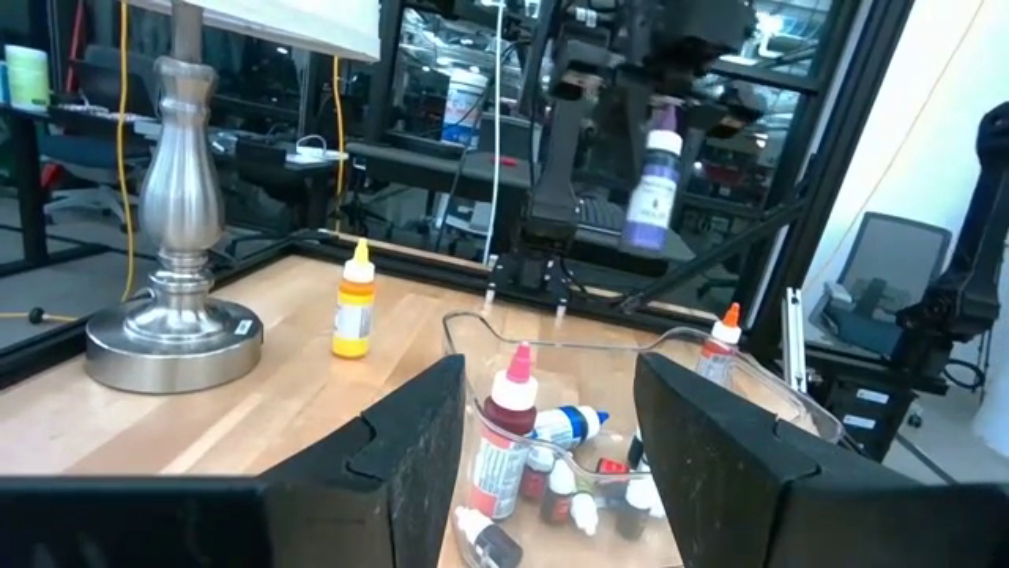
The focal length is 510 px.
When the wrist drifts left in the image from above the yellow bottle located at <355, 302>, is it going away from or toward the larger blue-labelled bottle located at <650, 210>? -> Away from.
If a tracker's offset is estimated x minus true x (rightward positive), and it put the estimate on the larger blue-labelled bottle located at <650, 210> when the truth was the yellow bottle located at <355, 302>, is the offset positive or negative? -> Positive.
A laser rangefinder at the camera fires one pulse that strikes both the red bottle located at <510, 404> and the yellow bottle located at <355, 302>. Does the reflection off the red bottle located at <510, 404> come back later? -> No.
